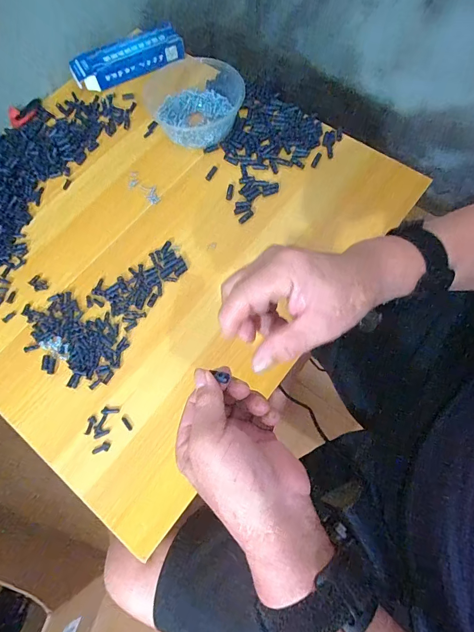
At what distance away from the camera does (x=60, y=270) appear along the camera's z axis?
466 mm

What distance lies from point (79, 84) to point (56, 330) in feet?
1.318

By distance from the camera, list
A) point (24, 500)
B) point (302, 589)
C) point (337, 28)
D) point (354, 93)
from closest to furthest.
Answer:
point (302, 589) → point (337, 28) → point (354, 93) → point (24, 500)

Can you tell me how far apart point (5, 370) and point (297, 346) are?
371 mm

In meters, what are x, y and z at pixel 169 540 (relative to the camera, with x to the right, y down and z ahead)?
(-0.072, 0.239, 0.375)

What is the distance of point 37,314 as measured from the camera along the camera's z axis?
0.449 m

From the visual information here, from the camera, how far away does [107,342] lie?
0.433 m

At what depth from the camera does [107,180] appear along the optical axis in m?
0.514

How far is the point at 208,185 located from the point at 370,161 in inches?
9.25

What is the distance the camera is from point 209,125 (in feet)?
1.713

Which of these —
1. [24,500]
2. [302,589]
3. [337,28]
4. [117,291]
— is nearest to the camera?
[302,589]

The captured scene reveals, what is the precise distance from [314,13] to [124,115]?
46.3 cm

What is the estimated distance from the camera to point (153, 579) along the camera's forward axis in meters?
0.361

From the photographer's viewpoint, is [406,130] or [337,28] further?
[406,130]

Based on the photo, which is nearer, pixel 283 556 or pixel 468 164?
pixel 283 556

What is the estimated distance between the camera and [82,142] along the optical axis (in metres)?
0.535

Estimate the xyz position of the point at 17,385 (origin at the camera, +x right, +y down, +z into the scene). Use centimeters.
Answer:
(-26.2, 8.3, 42.2)

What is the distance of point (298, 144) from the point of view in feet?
1.705

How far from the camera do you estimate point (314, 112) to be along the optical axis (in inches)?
36.59

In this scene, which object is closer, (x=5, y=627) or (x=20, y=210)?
(x=20, y=210)

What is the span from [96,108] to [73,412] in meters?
0.472

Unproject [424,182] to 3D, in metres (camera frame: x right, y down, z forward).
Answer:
(0.266, -0.188, 0.499)

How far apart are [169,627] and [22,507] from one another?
0.779m
